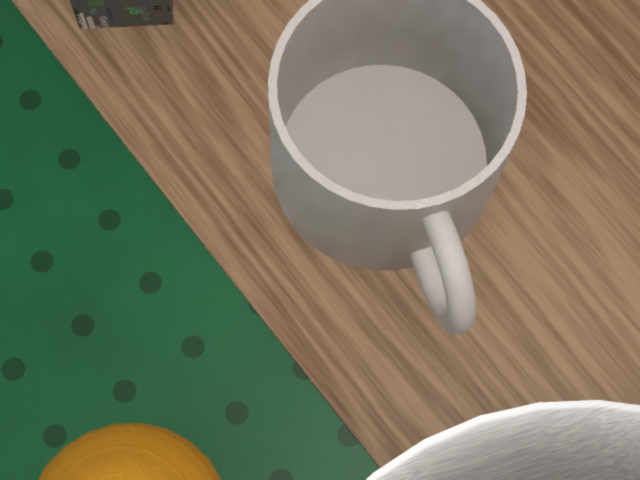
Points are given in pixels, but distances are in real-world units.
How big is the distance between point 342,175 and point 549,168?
8.1cm

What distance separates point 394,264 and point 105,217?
113mm

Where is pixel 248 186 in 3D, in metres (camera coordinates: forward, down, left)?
(0.499, -0.021, 0.028)

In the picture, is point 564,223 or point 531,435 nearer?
point 531,435

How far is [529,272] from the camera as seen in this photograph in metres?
0.492

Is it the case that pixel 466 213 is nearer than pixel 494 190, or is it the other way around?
pixel 466 213

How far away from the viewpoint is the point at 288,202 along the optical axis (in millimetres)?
475

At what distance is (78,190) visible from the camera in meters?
0.500

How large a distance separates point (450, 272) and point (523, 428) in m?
0.071

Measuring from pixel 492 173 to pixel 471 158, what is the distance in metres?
0.078

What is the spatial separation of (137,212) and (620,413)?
19.6 cm

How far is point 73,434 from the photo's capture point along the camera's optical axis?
1.551ft

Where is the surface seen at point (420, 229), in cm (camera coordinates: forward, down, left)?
(44.3, -0.4, -3.5)

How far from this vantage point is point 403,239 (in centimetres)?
45.1

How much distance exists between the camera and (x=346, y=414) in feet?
1.557

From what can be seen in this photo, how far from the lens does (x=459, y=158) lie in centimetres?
50.0

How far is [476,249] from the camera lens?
0.494 meters

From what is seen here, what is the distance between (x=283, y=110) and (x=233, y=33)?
55mm

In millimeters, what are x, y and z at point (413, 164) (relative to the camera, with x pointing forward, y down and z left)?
(499, -29, -36)

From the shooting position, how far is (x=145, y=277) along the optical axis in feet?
1.609
